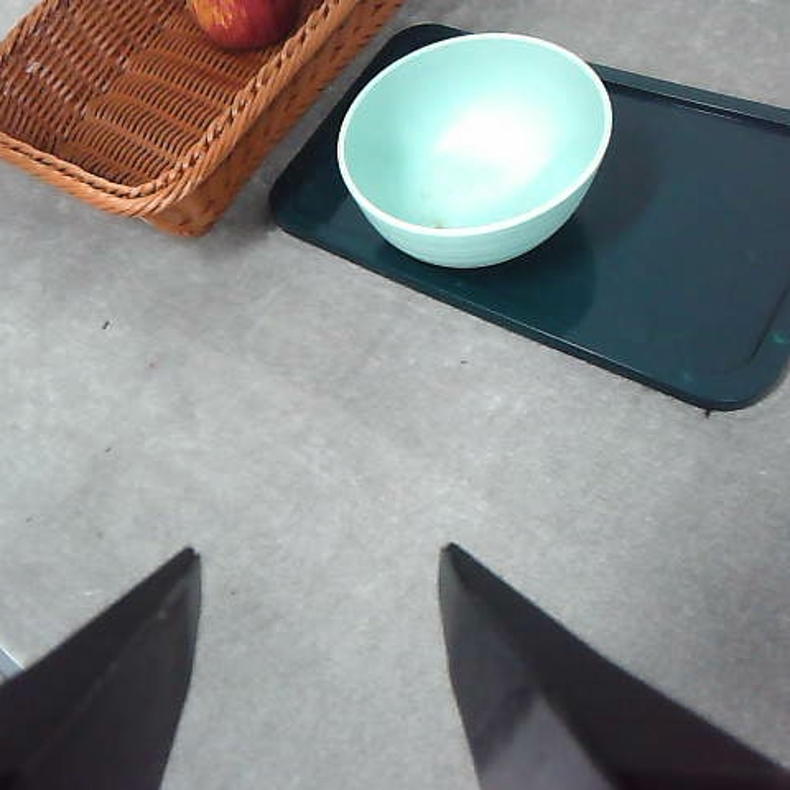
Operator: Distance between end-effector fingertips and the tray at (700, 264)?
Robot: approx. 29.0 centimetres
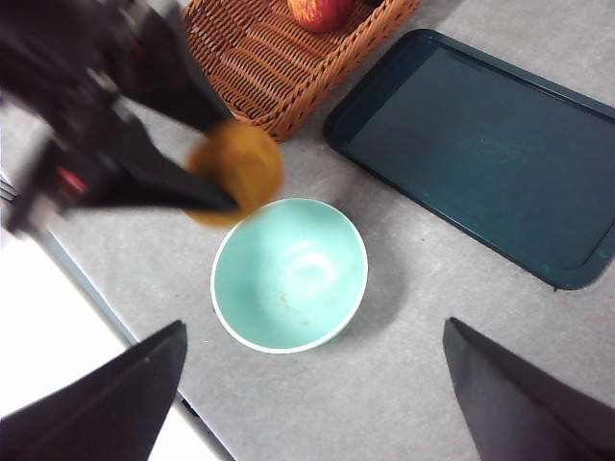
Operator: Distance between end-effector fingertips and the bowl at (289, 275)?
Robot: approx. 25.5 centimetres
